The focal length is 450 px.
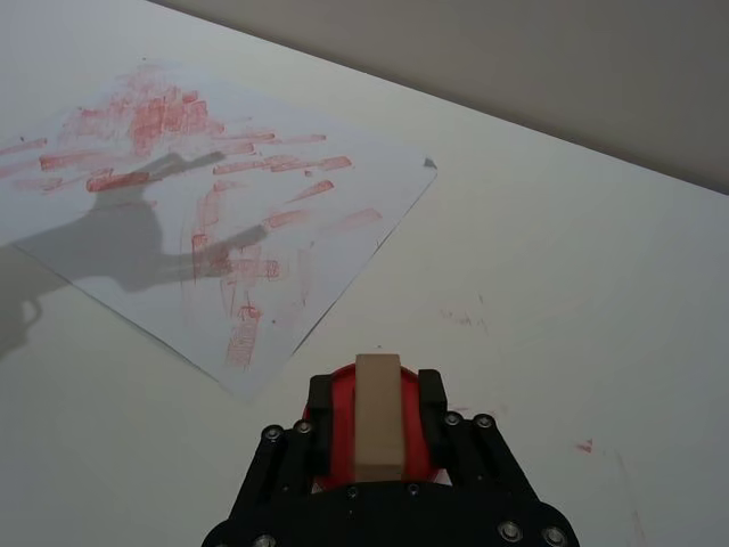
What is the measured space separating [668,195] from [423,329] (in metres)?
0.206

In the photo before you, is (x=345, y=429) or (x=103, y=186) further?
(x=103, y=186)

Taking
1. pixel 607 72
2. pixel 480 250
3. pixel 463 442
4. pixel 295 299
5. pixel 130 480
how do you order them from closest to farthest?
pixel 463 442, pixel 130 480, pixel 295 299, pixel 480 250, pixel 607 72

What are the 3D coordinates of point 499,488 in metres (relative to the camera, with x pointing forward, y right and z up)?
(0.119, 0.037, -0.057)

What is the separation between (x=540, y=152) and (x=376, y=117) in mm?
128

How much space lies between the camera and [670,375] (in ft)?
0.749

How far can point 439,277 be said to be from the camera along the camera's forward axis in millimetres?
265

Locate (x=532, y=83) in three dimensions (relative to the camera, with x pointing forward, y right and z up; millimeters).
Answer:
(334, 128, 143)

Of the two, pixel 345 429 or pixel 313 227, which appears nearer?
pixel 345 429

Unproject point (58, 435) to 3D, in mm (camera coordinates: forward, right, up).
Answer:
(208, -142, -76)

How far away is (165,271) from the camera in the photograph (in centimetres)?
26.4

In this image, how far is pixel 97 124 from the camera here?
13.85 inches

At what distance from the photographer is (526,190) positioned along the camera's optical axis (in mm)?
309

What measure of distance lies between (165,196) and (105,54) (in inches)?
8.78

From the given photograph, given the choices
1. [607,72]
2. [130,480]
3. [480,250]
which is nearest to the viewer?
[130,480]

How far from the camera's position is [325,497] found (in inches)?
4.22

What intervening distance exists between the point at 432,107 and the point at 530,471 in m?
0.279

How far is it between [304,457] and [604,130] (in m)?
0.320

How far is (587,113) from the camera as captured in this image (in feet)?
1.071

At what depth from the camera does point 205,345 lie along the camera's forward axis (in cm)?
23.5

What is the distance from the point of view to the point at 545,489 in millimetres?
195

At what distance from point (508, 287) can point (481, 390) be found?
69 mm
